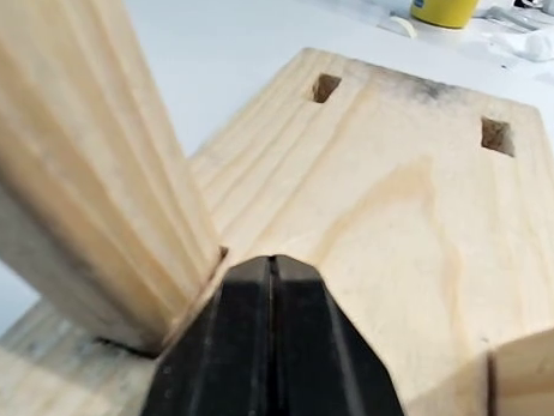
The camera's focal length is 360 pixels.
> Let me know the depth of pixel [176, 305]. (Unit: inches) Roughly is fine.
3
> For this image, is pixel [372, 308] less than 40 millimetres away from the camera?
No.
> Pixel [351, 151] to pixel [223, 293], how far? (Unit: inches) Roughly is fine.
4
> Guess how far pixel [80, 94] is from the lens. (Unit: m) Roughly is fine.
0.06
